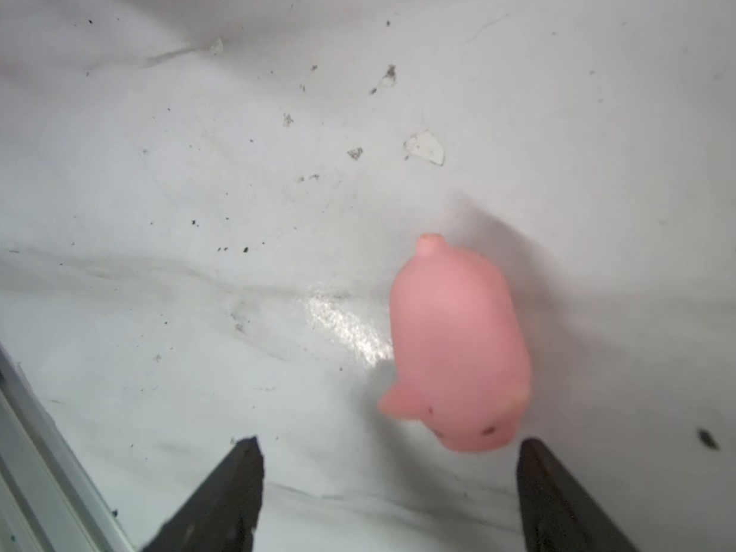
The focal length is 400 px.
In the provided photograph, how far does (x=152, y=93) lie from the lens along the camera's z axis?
0.163 meters

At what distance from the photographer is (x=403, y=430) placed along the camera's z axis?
121 mm

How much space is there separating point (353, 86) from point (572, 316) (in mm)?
89

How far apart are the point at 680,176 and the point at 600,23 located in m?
0.041

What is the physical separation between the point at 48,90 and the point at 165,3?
0.273 feet

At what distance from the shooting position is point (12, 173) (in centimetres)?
20.8

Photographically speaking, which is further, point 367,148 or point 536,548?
point 367,148

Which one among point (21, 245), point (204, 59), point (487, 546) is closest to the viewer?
point (487, 546)

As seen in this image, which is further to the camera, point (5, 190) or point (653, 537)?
point (5, 190)

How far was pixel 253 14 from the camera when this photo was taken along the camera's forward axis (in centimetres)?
13.9

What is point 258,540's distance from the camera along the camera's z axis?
0.146 m

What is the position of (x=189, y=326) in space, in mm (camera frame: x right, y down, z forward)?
(-67, 17, 157)

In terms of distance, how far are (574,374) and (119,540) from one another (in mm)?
186

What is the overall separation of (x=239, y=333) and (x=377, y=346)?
2.10 inches

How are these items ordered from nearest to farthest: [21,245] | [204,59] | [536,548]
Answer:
[536,548] → [204,59] → [21,245]

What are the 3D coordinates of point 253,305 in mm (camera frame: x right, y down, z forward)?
(-39, 9, 143)

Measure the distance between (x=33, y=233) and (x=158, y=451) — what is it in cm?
12.1

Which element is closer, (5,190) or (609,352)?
(609,352)

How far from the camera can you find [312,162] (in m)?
0.130

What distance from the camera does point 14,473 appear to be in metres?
0.212

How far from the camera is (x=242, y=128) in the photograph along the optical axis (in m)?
0.143

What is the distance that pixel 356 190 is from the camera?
0.124 metres

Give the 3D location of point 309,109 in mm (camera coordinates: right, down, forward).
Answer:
(-19, -53, 130)
